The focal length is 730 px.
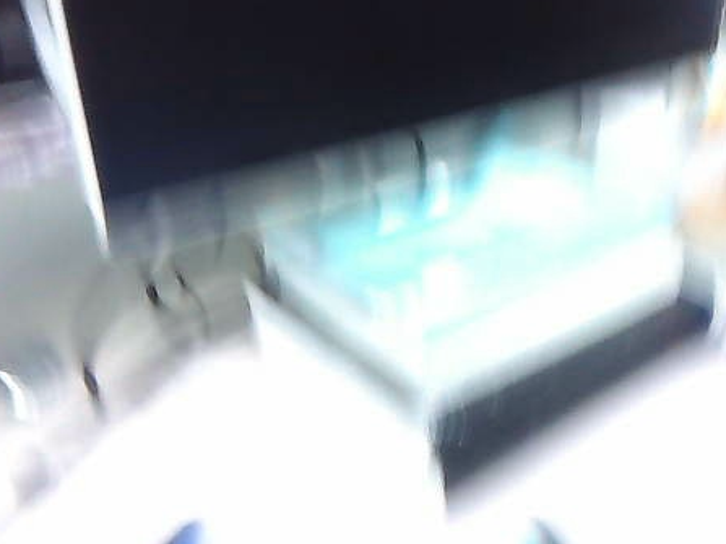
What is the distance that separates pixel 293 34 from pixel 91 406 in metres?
0.30

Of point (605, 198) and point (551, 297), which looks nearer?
point (551, 297)

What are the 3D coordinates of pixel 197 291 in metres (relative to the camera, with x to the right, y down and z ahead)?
(-0.119, 0.014, 0.548)

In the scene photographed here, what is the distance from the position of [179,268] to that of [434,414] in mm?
225

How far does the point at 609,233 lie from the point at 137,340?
0.34 m

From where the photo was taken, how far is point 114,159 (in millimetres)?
323

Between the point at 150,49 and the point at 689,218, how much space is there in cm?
43.4

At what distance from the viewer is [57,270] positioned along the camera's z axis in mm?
489

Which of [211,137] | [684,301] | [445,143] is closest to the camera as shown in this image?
[211,137]

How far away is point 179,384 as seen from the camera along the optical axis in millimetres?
541

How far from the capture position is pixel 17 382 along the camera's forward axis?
0.50m

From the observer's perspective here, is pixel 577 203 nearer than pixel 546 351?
No

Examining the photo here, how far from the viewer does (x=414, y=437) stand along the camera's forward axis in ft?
1.31

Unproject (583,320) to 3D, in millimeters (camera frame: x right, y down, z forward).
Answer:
(143, 32, 468)

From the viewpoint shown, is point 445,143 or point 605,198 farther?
point 605,198

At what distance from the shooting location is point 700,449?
1.456 feet

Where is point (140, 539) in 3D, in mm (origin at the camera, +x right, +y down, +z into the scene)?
(-117, 142, 414)

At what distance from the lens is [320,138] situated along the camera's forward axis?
0.38 meters

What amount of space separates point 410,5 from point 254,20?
3.70 inches

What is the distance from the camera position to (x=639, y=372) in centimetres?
47.9

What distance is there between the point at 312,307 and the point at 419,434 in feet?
0.32

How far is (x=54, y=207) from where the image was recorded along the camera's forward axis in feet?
1.55

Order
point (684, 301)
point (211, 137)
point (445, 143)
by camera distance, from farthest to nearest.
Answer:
1. point (684, 301)
2. point (445, 143)
3. point (211, 137)
